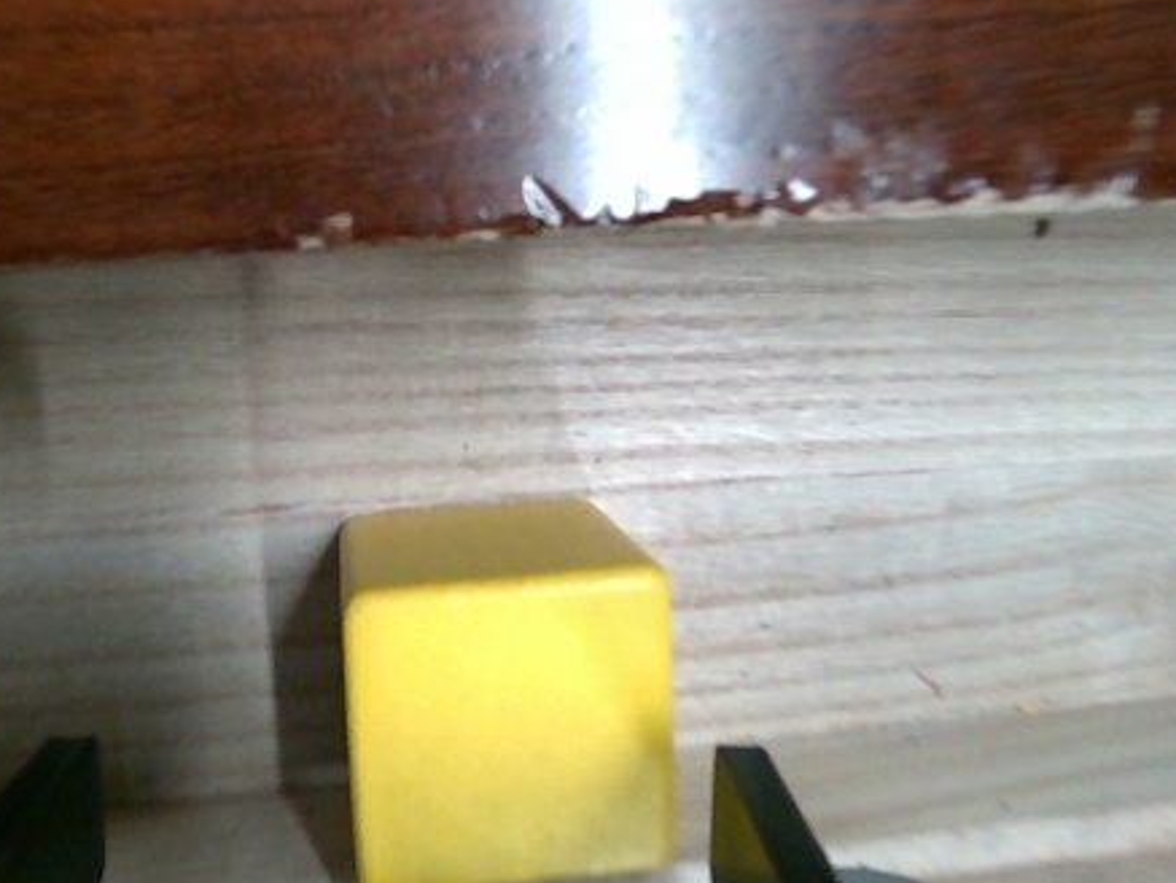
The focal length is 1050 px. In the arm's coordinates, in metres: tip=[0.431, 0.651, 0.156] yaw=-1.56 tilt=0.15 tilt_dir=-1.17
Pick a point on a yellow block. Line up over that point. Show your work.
Yellow block: pixel (504, 690)
Where the gripper would land: (417, 771)
Offset right in the image ≈ 0.013 m
Offset up in the image ≈ 0.015 m
Image right, in the arm's axes = (cos(yaw), sin(yaw)) = (cos(-1.56), sin(-1.56)) = (0.011, -1.000)
Image up, in the arm's axes = (-sin(yaw), cos(yaw)) = (1.000, 0.011)
Move = offset right × image right + offset up × image up = 0.013 × (0.011, -1.000) + 0.015 × (1.000, 0.011) = (0.015, -0.013) m
Target = tip + move = (0.431, 0.651) + (0.015, -0.013) = (0.446, 0.638) m
Distance to move = √(0.015² + (-0.013)²) = 0.01985 m
Lined up already (within 0.02 m)? 0.01985 < 0.02, so yes
